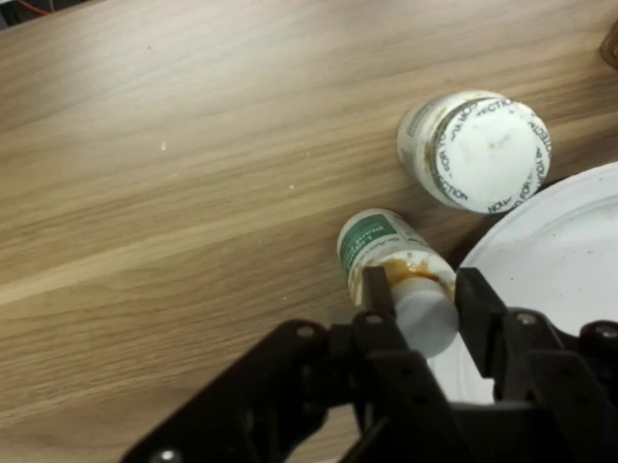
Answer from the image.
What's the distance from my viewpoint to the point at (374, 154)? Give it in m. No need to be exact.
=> Looks like 0.24 m.
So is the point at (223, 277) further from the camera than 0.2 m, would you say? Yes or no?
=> Yes
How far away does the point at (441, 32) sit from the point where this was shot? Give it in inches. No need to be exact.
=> 9 in or so.
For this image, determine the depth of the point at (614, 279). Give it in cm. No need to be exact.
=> 25 cm or so.
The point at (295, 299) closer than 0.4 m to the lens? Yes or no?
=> Yes
